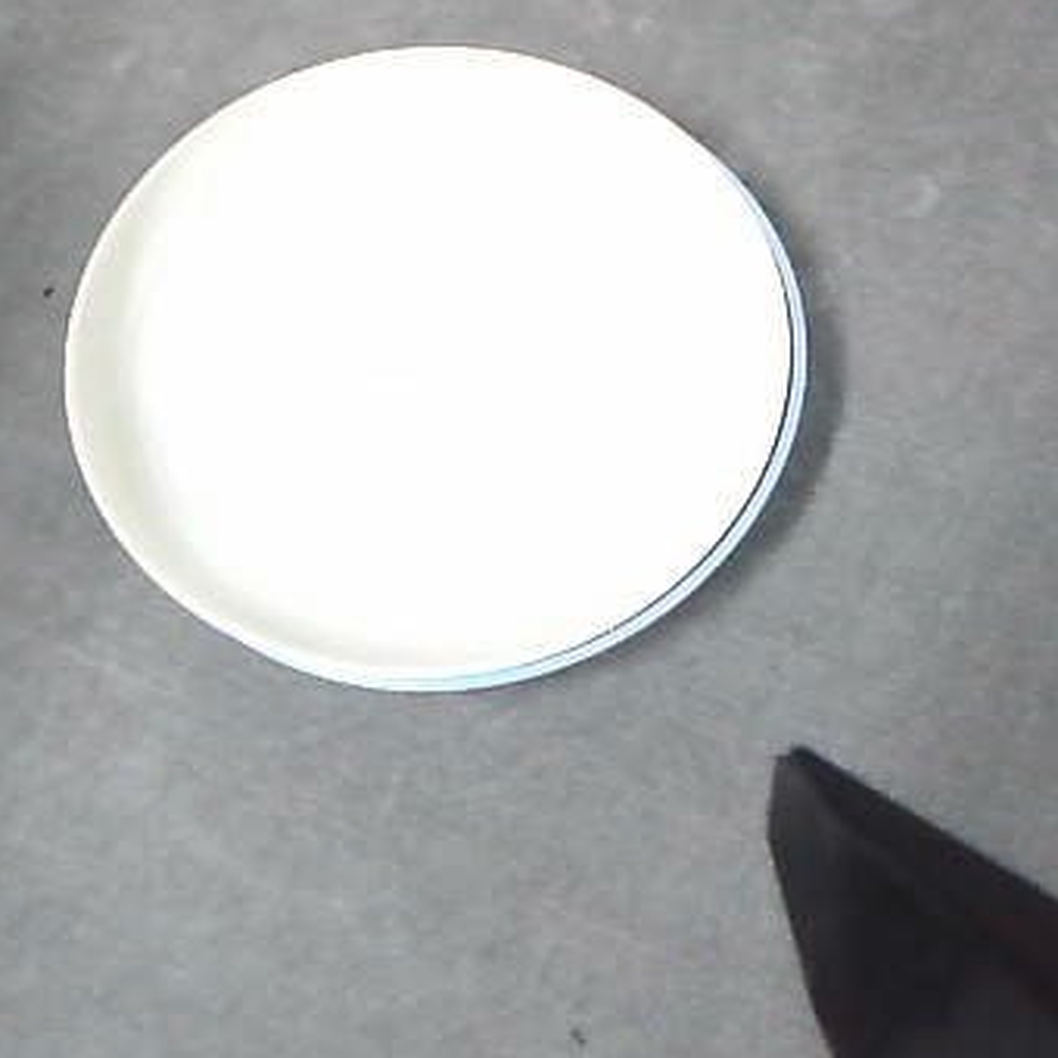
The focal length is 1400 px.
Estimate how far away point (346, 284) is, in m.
0.438
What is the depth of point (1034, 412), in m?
0.382
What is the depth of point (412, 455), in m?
0.410
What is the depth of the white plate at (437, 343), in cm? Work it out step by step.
Actual size ≈ 20.1 cm
Edge pixels: (274, 659), (590, 79)
Size in the image = sqrt((590 - 274)^2 + (659 - 79)^2) = 660 px
Distance from the camera = focal length * actual size / size in the image = 1400 * 20.1 / 660 = 42.6 cm
